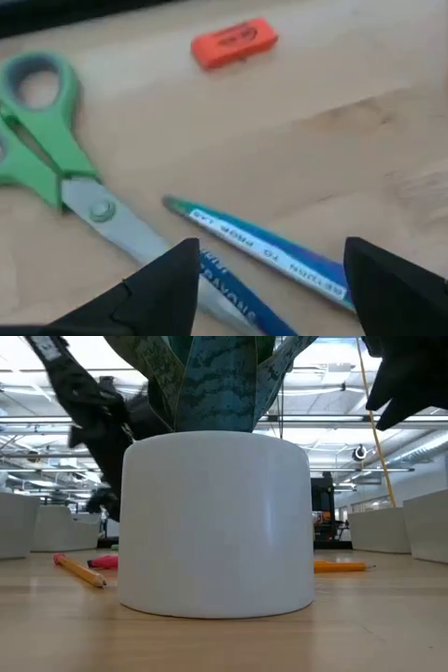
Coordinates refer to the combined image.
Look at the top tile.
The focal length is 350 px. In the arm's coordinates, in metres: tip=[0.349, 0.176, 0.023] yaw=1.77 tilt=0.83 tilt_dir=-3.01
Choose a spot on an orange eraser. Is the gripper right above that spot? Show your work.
Orange eraser: at (234, 40)
Going straight down, the gripper lands at: (261, 282)
Gap right in the image ~ -0.013 m
Gap up in the image ~ 0.135 m
Image right, in the arm's axes = (cos(yaw), sin(yaw)) = (cos(1.77), sin(1.77)) = (-0.198, 0.980)
Image up, in the arm's axes = (-sin(yaw), cos(yaw)) = (-0.980, -0.198)
Move = gap right * image right + gap up * image up = -0.013 * (-0.198, 0.980) + 0.135 * (-0.980, -0.198) = (-0.130, -0.039) m
Target = tip + move = (0.349, 0.176) + (-0.130, -0.039) = (0.219, 0.137) m
Length of the move = sqrt((-0.130)**2 + (-0.039)**2) = 0.136 m
Lined up (within 0.02 m)? 0.136 >= 0.02, so no
